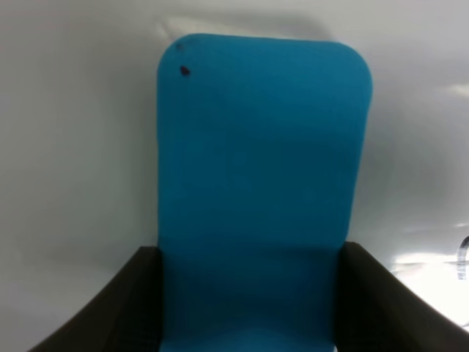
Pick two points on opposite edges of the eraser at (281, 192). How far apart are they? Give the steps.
Physical size ≈ 4.8 cm
Endpoints: (158, 192), (354, 192)
Size in pixels = 354 − 158 = 196 px
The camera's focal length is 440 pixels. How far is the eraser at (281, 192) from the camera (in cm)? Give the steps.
Distance = focal length × physical size / size in pixels = 440 × 4.8 / 196 = 10.8 cm
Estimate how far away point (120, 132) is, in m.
0.124
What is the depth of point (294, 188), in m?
0.108
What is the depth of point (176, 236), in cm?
11.0
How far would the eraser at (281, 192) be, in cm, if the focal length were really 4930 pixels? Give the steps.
Distance = focal length × physical size / size in pixels = 4930 × 4.8 / 196 = 120.7 cm
